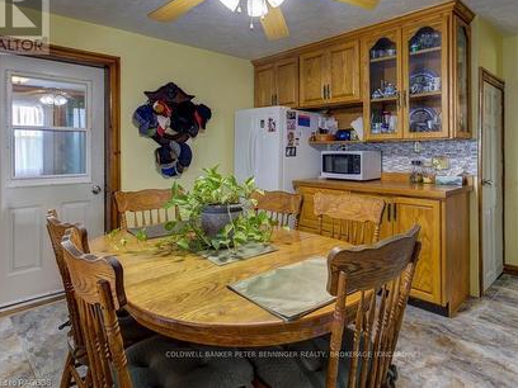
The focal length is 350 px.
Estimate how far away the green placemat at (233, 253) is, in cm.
156.1
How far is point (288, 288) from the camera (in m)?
1.165
